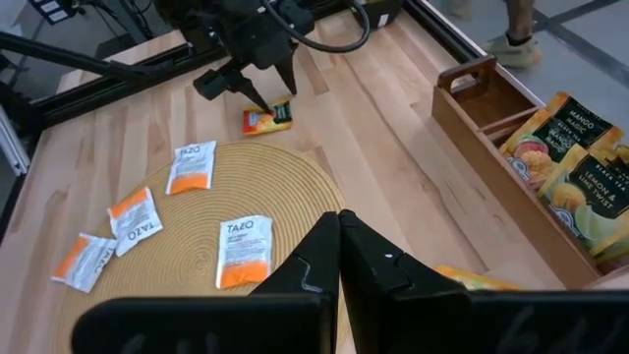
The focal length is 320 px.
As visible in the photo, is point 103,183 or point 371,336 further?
point 103,183

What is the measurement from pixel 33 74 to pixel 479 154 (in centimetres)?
352.5

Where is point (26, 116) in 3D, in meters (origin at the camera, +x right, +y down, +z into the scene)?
(-0.537, -0.108, 0.592)

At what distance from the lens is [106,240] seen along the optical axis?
41.6 centimetres

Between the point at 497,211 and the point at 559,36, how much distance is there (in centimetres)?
176.9

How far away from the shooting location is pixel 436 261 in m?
0.311

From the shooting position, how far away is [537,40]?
1590 millimetres

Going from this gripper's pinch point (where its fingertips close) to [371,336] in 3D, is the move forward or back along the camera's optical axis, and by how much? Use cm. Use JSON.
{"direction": "back", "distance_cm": 4.0}

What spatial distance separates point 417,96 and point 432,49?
0.102 metres

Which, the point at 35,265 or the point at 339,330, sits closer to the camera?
the point at 339,330

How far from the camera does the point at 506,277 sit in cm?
28.8

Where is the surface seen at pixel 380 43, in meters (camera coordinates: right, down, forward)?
(0.110, -0.213, 0.522)

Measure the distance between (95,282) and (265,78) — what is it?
0.382m

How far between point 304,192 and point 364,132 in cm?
11.5

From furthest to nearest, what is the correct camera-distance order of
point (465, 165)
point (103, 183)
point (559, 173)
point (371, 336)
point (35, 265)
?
point (103, 183) > point (35, 265) > point (465, 165) > point (559, 173) > point (371, 336)

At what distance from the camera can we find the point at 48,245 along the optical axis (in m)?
0.442

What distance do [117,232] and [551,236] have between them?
1.591 ft

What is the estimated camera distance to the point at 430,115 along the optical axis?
41.5 cm

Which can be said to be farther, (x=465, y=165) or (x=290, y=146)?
(x=290, y=146)

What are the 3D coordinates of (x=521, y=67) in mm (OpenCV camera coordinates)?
(998, -513, 1520)

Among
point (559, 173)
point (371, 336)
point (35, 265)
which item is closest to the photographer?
point (371, 336)

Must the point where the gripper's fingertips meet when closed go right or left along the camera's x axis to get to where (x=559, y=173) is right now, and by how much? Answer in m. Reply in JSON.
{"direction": "right", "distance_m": 0.191}

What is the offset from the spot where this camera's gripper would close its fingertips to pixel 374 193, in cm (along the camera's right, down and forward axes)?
(6.1, 0.3, 26.1)

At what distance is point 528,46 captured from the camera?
1508 millimetres

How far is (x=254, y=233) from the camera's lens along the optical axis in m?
0.368

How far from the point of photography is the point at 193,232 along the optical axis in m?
0.395

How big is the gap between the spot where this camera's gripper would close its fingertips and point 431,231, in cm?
25.0
